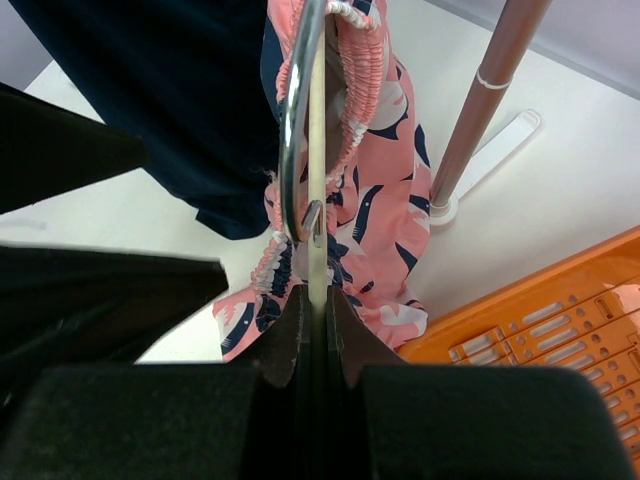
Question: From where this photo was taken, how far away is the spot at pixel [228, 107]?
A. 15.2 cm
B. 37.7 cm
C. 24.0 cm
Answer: B.

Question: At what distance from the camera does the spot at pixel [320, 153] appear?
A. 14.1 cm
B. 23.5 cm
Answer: A.

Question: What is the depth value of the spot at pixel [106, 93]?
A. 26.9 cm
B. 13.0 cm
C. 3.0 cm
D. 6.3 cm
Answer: A.

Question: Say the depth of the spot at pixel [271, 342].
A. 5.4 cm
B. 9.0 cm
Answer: B.

